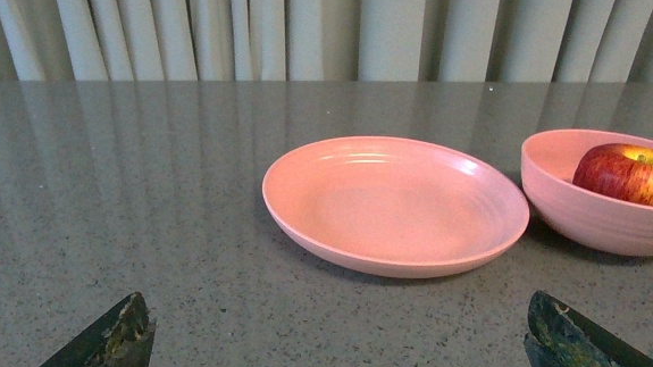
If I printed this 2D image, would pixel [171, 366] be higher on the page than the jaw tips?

No.

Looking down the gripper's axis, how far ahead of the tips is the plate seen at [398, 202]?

Approx. 24.2 centimeters.

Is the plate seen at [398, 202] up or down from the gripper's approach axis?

Shift down.

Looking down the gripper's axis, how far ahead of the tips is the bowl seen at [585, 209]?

Approx. 16.5 centimeters.

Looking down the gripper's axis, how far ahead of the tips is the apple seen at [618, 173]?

Approx. 19.4 centimeters.

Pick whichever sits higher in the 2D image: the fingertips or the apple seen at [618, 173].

The apple seen at [618, 173] is higher in the 2D image.

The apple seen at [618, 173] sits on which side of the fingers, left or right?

The apple seen at [618, 173]? right.

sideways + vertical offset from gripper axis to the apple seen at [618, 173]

Go 21.3 centimeters to the right and 6.4 centimeters down.

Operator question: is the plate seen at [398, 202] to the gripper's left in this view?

No

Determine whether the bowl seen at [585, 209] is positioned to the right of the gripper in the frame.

Yes

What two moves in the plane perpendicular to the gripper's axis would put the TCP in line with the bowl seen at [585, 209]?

The sideways and vertical offset from the gripper's axis to the bowl seen at [585, 209] is 17.7 centimeters to the right and 7.5 centimeters down.

